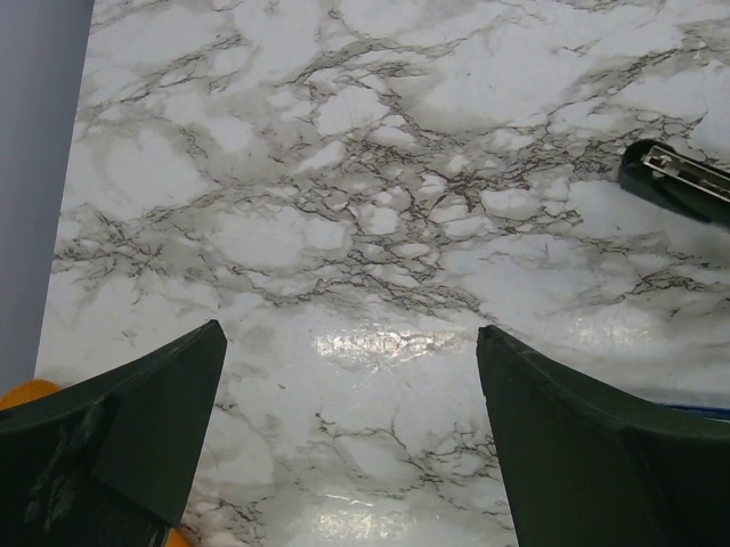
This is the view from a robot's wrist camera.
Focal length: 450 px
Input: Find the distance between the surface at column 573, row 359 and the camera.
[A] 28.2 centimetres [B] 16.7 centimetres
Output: A
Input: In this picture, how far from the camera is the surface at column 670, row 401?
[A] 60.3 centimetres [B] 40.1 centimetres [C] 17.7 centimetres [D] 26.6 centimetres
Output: D
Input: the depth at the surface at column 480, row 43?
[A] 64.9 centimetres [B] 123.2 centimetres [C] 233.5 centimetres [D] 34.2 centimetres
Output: D
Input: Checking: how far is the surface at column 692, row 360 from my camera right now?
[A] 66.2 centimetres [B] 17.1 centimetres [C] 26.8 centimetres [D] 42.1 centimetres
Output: C
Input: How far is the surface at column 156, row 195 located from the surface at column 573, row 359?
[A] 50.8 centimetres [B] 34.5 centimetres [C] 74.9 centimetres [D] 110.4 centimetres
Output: B
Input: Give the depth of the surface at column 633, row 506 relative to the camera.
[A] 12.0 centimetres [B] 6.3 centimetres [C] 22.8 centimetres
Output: B
